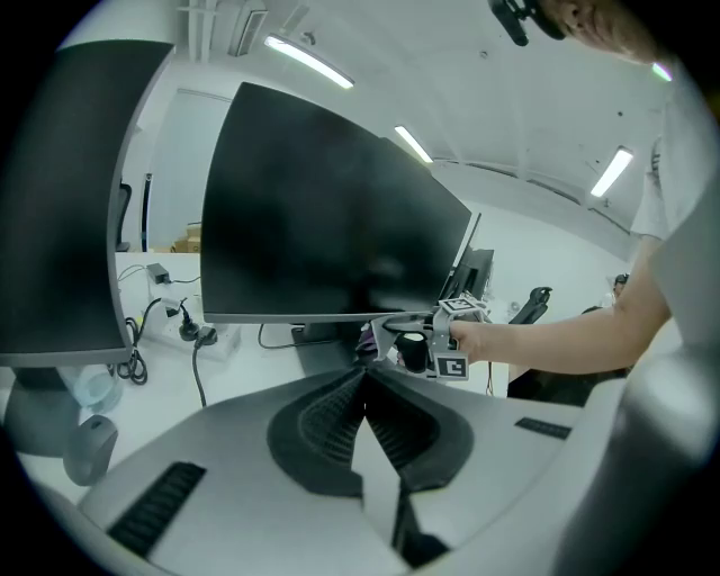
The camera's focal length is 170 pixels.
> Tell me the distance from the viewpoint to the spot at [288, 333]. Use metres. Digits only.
0.40
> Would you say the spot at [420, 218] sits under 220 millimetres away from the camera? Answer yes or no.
No.
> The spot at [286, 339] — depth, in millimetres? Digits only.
381
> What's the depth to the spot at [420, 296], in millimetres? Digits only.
432
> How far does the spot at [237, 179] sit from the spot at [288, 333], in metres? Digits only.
0.35
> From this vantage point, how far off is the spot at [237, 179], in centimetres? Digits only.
15
